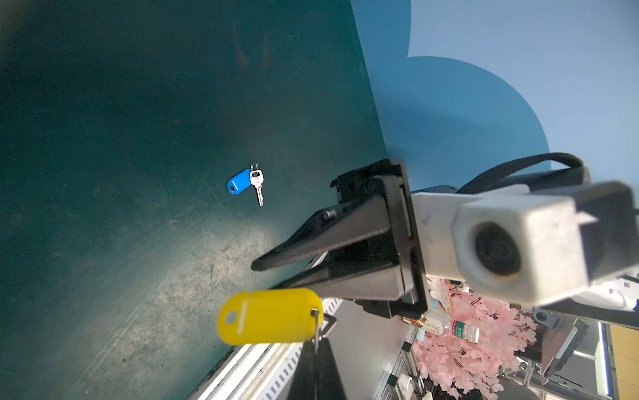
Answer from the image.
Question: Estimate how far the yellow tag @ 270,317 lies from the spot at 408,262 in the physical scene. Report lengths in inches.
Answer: around 3.5 inches

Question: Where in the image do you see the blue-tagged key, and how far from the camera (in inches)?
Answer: 245,182, 13.3 inches

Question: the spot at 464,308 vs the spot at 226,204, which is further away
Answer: the spot at 464,308

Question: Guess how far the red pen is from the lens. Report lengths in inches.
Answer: can't see any red pen

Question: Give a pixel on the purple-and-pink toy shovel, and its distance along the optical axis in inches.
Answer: purple-and-pink toy shovel not found

